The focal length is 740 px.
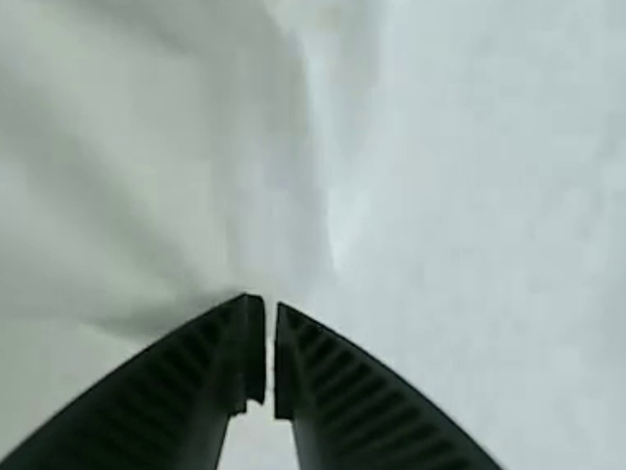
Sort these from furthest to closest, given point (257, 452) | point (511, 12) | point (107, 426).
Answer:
point (257, 452), point (511, 12), point (107, 426)

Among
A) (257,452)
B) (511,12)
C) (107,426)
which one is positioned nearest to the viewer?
(107,426)

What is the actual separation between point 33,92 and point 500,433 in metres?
0.126

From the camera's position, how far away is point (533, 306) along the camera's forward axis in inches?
6.40

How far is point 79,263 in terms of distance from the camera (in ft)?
0.517

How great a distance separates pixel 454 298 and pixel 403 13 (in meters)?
0.061

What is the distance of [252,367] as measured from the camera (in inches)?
4.86

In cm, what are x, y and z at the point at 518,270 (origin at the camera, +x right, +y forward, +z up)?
(4.4, 16.0, -0.8)

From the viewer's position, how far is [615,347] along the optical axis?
0.544 ft

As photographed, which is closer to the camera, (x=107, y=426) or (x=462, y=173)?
(x=107, y=426)

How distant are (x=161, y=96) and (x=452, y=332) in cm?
8.0

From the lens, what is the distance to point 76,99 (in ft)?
0.484

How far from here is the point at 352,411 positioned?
102mm

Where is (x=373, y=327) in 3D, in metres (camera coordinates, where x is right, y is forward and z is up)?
(0.013, 0.164, -0.020)

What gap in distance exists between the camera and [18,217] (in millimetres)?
154

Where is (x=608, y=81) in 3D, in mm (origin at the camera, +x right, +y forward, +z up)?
(59, 148, 31)

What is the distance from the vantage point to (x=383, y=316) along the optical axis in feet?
0.534

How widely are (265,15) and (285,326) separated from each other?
6.2cm

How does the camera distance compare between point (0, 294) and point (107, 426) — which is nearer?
point (107, 426)

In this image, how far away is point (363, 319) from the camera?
0.535 feet

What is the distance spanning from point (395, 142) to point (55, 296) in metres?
0.080

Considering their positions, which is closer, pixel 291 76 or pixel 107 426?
pixel 107 426
